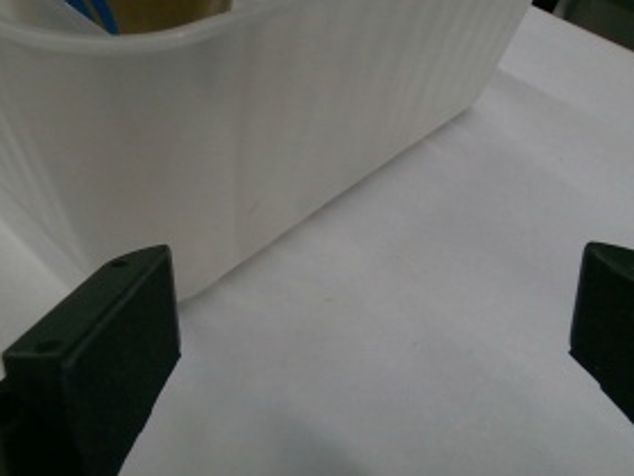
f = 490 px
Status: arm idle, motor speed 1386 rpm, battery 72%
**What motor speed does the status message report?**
1386 rpm

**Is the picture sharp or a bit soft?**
A bit soft and grainy

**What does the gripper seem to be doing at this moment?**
Hovering open, holding nothing

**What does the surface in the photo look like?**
It is a plain white surface, possibly covered with cloth or paper.

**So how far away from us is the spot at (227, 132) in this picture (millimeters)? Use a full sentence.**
From where the picture was taken, the spot at (227, 132) is about 135 mm away.

